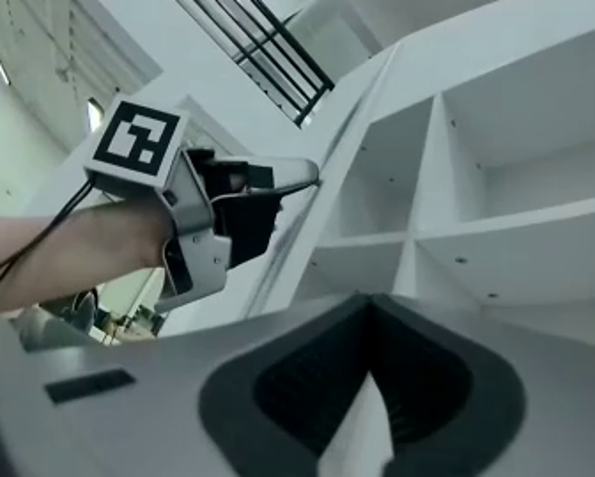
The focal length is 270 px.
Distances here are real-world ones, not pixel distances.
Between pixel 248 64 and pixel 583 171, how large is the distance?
2.34 meters

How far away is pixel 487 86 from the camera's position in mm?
331

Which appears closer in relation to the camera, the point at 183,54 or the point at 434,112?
the point at 434,112

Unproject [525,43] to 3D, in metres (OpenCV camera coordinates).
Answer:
(0.794, -0.663, 0.552)

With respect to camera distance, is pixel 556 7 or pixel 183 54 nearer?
pixel 556 7

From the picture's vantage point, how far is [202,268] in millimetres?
213

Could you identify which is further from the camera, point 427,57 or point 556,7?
point 427,57

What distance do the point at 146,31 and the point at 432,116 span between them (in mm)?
1849

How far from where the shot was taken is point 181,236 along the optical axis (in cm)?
20.5

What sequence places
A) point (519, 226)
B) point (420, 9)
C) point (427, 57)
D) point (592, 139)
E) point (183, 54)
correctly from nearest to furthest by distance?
point (519, 226) → point (592, 139) → point (427, 57) → point (183, 54) → point (420, 9)

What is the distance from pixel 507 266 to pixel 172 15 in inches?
84.60

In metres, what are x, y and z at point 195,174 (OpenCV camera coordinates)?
(-0.078, -0.045, 0.201)

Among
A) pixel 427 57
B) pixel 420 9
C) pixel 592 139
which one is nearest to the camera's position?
pixel 592 139

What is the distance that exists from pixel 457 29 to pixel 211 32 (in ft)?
6.18

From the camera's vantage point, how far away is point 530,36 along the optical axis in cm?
54.2

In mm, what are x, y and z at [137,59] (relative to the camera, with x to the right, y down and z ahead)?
(-1136, -1077, 1462)

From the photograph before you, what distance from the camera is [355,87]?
168.7 cm

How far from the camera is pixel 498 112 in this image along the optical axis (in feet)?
1.19

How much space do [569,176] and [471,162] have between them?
200mm

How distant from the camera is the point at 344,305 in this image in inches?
4.15

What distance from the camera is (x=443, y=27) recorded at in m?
1.19

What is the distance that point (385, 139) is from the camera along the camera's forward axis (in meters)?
0.56

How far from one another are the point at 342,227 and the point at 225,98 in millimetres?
1466
